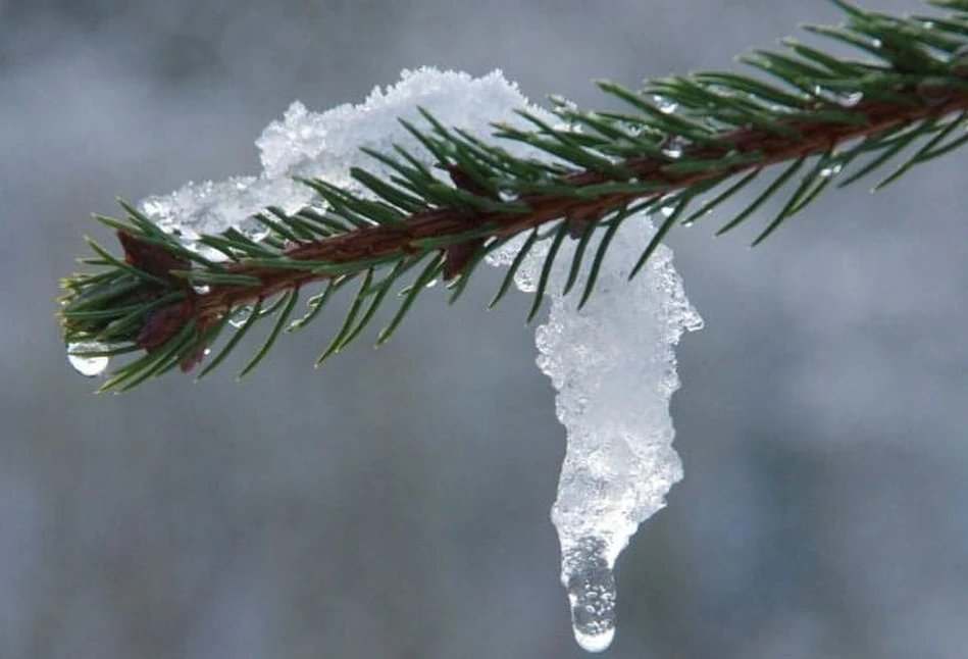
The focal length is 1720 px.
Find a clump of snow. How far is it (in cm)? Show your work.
Location: (339, 150)
Opposite edges: (152, 220), (510, 83)
Size in pixels = sqrt((510 - 152)^2 + (220 - 83)^2) = 383 px
Real size: about 5.3 cm
Depth = focal length * real size / size in pixels = 1720 * 5.3 / 383 = 23.8 cm
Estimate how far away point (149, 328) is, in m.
0.224
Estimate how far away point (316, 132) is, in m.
0.239
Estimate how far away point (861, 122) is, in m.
0.210
